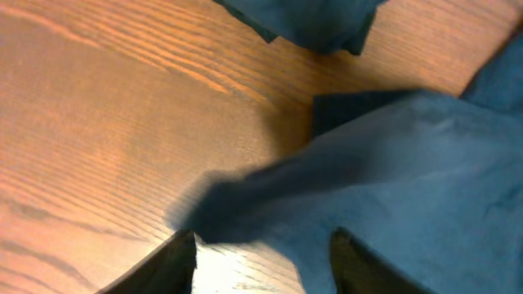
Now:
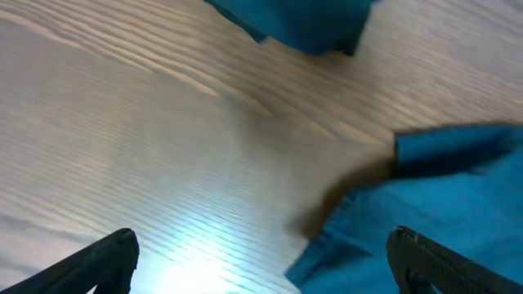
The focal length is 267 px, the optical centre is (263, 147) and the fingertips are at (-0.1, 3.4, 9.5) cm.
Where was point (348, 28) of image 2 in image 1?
[356, 28]
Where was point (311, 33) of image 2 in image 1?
[321, 34]
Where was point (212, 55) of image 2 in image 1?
[223, 53]
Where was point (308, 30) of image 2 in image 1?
[317, 30]
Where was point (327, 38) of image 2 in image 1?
[335, 38]
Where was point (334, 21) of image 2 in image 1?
[342, 21]
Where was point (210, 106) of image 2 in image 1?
[220, 102]
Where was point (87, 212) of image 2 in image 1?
[102, 203]
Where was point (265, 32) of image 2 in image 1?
[277, 32]
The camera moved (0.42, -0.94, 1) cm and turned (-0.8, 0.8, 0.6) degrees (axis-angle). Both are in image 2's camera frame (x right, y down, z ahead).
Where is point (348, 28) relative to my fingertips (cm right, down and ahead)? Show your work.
Same point in image 1: (356, 28)
Lens distortion: small
Corrected for the turn = (356, 28) rotated by (0.8, -0.8, -0.6) degrees = (351, 23)
Parallax in y = 23 - 28 = -5 px, too small to triangulate
Estimated depth ≈ 22.4 cm
Right of the camera = (x - centre x) * depth / focal length = (348 - 263) * 22.4 / 267 = 7.1 cm
Down from the camera = (y - centre y) * depth / focal length = (28 - 147) * 22.4 / 267 = -10.0 cm
From the fingertips = (right, down, depth) - fingertips = (7.1, -10.0, 22.4) - (-0.1, 3.4, 9.5) = (7.2, -13.4, 12.9) cm
Would closing now pinch that exact spot? no
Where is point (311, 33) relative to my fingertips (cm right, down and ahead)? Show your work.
Same point in image 1: (321, 34)
Lens distortion: small
Corrected for the turn = (321, 34) rotated by (0.8, -0.8, -0.6) degrees = (316, 29)
Parallax in x = 316 - 311 = 5 px, too small to triangulate
Estimated depth ≈ 22.8 cm
Right of the camera = (x - centre x) * depth / focal length = (311 - 263) * 22.8 / 267 = 4.1 cm
Down from the camera = (y - centre y) * depth / focal length = (33 - 147) * 22.8 / 267 = -9.7 cm
From the fingertips = (right, down, depth) - fingertips = (4.1, -9.7, 22.8) - (-0.1, 3.4, 9.5) = (4.2, -13.1, 13.3) cm
Would closing now pinch that exact spot? no
